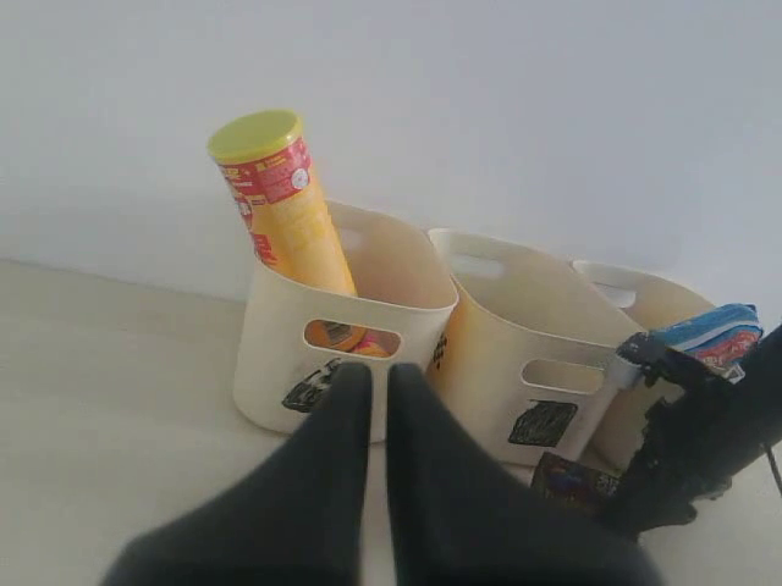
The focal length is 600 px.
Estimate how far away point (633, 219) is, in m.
0.708
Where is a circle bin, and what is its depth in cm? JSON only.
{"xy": [397, 253], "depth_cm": 64.8}
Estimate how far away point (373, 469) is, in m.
0.496
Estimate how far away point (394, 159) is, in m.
0.647
